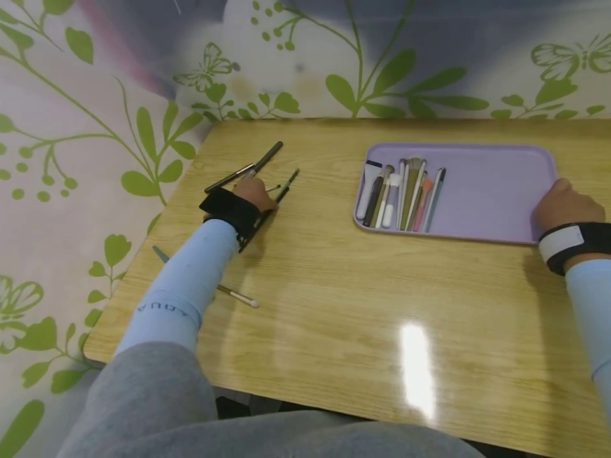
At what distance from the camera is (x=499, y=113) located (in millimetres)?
547

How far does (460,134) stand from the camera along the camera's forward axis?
0.614 m

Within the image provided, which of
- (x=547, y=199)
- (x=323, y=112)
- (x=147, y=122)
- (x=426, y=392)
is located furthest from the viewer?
(x=323, y=112)

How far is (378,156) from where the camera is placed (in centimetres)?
59.4

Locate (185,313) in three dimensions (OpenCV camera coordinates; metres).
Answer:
(-0.119, 0.093, 0.323)

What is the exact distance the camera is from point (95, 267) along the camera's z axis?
50.0cm

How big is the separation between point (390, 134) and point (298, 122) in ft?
0.689

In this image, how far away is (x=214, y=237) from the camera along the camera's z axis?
0.399 meters

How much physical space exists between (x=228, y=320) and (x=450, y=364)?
0.997 ft

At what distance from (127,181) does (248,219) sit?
0.238 metres

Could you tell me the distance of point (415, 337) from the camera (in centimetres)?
40.4

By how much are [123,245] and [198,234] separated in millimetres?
233

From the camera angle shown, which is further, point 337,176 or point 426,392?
point 337,176

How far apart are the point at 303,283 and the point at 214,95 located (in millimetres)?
493

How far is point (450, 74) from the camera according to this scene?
491mm

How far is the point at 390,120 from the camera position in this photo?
66.4cm

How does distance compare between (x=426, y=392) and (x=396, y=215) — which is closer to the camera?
(x=426, y=392)

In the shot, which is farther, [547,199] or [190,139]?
[190,139]

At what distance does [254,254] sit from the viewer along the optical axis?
21.00 inches

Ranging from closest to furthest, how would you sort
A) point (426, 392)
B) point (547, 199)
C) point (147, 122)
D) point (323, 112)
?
point (426, 392) → point (547, 199) → point (147, 122) → point (323, 112)

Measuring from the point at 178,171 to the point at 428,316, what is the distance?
1.821 feet

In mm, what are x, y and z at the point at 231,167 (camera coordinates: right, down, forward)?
(-153, -143, 677)

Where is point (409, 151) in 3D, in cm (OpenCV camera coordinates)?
(19.4, -16.1, 59.2)
